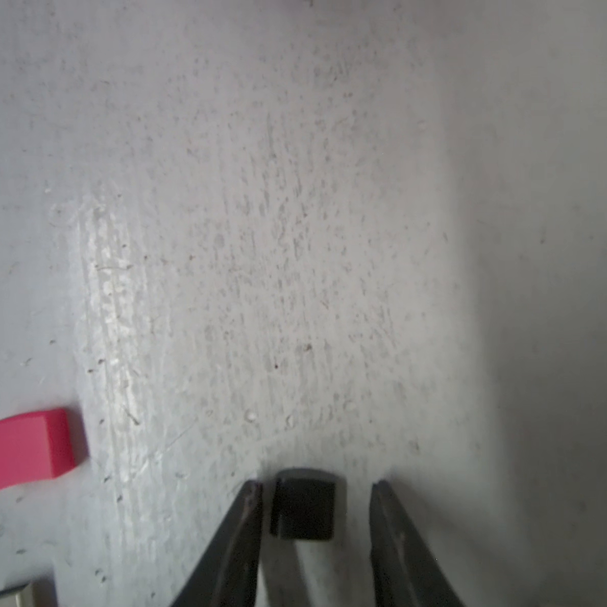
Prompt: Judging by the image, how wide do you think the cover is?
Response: around 0.7 inches

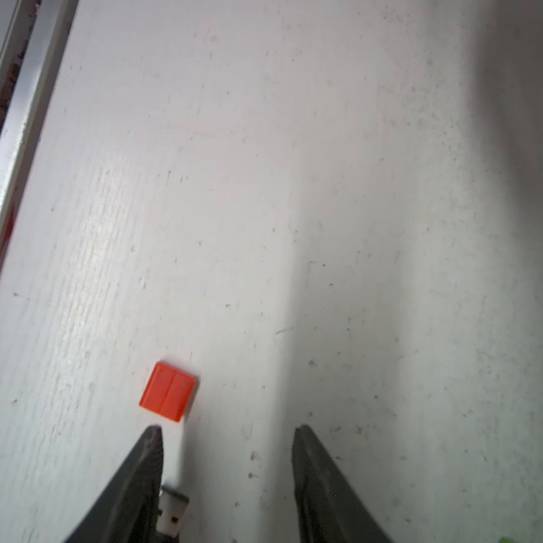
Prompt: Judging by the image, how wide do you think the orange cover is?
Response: around 0.7 inches

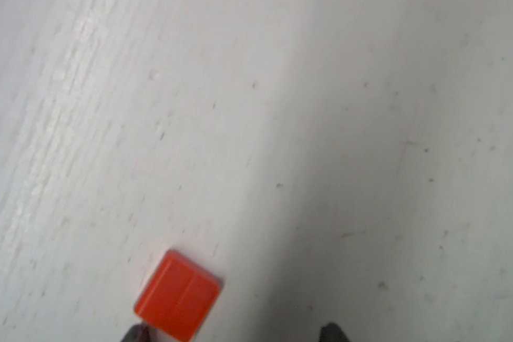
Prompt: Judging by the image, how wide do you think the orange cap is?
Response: around 0.7 inches

